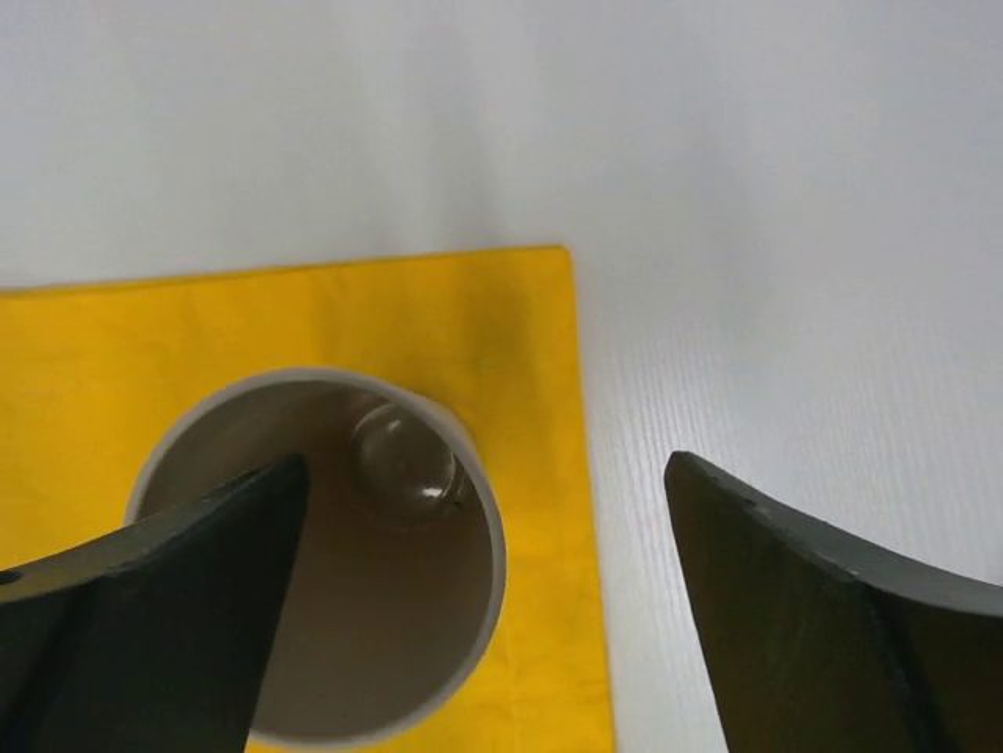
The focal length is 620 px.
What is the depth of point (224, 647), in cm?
10.4
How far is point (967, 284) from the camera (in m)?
0.256
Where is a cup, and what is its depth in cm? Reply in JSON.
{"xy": [392, 607], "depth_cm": 19.2}
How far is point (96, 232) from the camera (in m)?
0.259
